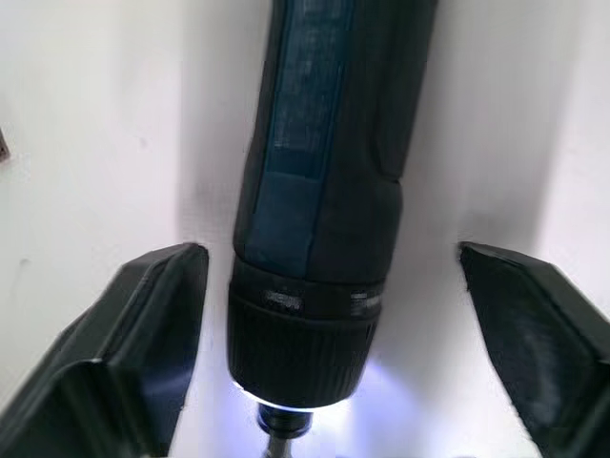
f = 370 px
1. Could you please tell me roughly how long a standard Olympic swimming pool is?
A standard Olympic swimming pool is 50 metres long.
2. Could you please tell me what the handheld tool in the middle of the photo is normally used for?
It is normally used for driving or loosening screws.
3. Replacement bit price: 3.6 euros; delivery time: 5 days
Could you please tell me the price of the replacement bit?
3.6 euros
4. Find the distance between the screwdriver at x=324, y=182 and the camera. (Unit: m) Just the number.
0.078
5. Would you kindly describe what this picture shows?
A black electric screwdriver with a dark blue panel and a glowing light near its tip is on a white surface, between two dark gripper fingers.
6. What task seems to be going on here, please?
The gripper seems to be positioned to pick up an electric screwdriver from a white surface.
